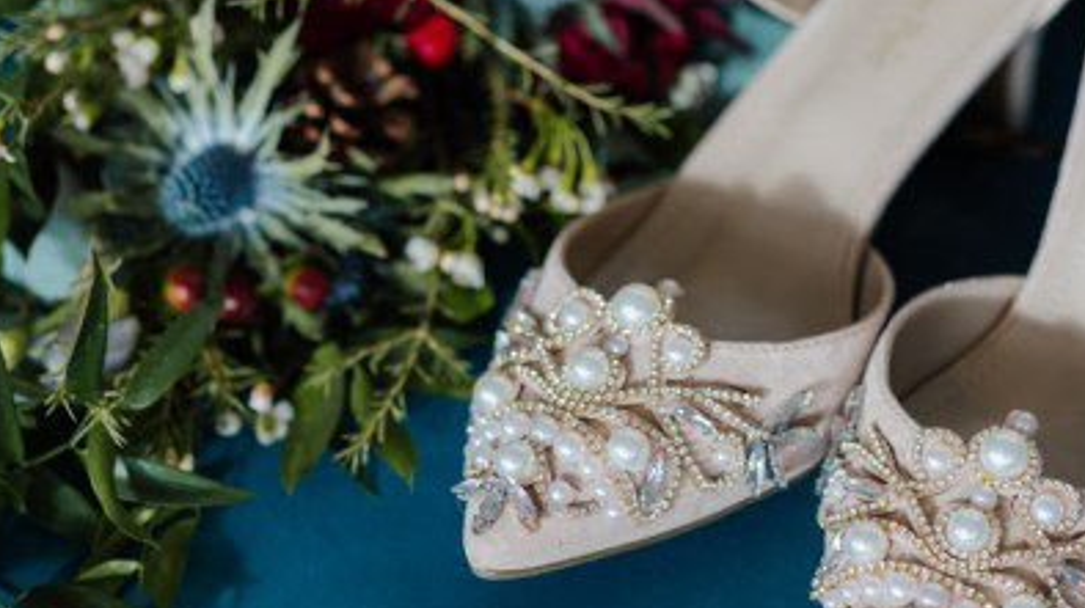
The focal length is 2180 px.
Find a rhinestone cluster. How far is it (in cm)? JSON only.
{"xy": [612, 416], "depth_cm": 42.3}
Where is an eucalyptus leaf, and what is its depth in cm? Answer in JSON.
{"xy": [315, 416], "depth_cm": 45.5}
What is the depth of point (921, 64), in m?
0.504
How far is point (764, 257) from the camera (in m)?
0.483
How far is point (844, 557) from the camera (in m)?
0.408
